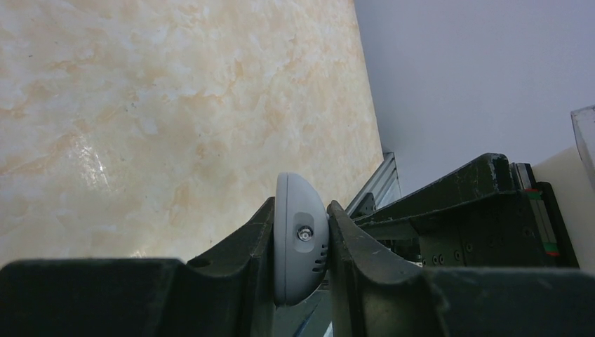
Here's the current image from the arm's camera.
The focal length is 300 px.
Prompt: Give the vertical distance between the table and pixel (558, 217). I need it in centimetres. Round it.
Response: It's 27 cm up.

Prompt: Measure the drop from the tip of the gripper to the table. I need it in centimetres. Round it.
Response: I'd estimate 16 cm.

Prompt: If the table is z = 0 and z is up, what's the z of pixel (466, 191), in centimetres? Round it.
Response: Its height is 23 cm.

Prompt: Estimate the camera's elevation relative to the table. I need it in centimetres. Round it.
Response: The camera is at 25 cm.

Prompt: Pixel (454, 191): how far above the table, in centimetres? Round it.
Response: Its height is 23 cm.

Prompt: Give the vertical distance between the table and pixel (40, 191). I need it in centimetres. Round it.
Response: It's 0 cm up.

